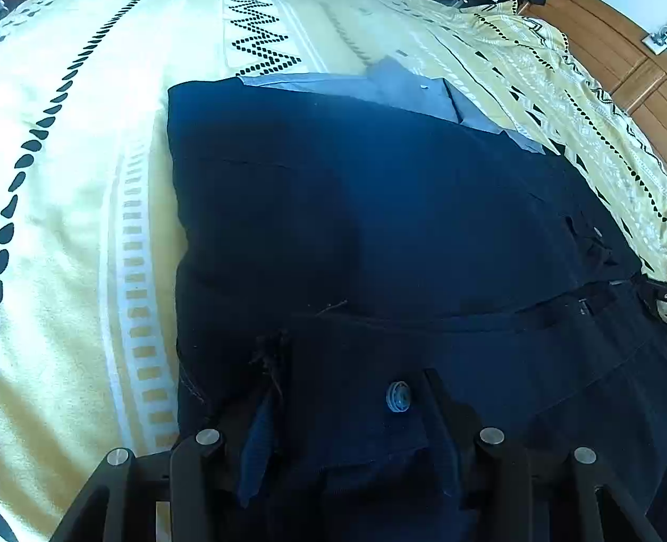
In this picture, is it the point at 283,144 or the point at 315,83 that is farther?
the point at 315,83

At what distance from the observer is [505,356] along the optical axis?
155 mm

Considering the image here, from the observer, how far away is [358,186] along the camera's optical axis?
185 millimetres

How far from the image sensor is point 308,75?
26.3cm

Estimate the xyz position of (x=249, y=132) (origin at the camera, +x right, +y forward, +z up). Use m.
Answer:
(-0.054, 0.187, 0.088)

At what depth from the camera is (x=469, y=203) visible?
21.1 cm

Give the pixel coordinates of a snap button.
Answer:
(398, 397)

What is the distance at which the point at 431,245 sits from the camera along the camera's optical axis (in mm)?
180

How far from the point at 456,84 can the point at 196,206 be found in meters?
0.442

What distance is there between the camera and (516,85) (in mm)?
557

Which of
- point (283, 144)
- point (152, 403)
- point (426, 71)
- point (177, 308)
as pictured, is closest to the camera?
point (152, 403)

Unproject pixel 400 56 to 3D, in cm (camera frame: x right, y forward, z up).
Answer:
(9.2, 39.7, 31.9)

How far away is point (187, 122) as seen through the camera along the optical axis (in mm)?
185

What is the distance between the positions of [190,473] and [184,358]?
0.064m

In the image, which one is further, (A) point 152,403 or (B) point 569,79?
(B) point 569,79

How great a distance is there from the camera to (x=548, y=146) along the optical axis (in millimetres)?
420

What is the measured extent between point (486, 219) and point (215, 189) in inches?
6.88

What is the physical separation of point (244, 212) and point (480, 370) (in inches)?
5.59
